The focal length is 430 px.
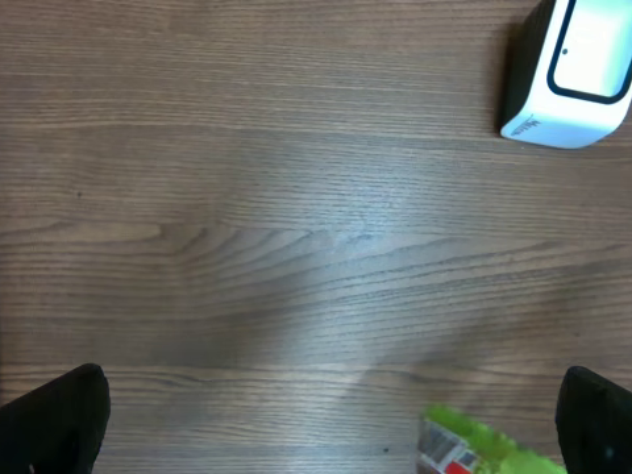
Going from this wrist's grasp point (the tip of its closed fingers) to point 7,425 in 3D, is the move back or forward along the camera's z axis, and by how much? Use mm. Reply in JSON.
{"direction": "back", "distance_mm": 27}

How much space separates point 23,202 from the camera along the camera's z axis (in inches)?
14.55

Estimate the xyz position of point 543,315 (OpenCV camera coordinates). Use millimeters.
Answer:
(220, 76, 405)

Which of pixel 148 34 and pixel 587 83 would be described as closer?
pixel 587 83

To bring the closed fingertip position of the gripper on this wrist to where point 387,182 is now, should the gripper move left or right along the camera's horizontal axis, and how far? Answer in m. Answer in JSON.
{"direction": "right", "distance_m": 0.065}

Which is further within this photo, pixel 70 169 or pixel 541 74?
pixel 70 169

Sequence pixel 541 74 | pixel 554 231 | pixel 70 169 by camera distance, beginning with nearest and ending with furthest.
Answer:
1. pixel 541 74
2. pixel 70 169
3. pixel 554 231

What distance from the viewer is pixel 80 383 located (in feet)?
0.275

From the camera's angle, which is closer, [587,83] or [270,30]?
[587,83]

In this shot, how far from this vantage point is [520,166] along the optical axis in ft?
1.338

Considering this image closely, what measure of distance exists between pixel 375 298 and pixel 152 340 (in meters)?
0.201

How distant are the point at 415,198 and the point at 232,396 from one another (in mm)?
245

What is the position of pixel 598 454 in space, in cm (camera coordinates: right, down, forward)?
(4.8, 3.7, 7.1)

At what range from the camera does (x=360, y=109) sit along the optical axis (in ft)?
1.301

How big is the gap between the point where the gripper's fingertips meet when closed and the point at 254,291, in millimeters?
294

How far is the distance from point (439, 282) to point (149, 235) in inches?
10.45

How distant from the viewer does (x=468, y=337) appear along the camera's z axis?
39.8 centimetres

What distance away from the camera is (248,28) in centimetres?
39.0

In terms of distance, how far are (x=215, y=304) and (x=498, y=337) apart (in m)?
0.266

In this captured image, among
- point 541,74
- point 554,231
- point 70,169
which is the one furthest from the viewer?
point 554,231

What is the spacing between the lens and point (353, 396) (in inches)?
15.25

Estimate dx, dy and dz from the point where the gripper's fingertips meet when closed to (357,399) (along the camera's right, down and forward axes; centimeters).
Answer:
(3.6, 11.4, 29.3)

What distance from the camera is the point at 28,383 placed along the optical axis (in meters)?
0.364

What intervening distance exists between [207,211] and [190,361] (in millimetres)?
133

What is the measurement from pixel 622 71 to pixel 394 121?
0.189 meters

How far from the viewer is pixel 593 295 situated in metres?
0.410

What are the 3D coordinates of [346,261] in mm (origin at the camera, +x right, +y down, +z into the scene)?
(28, 22, 391)
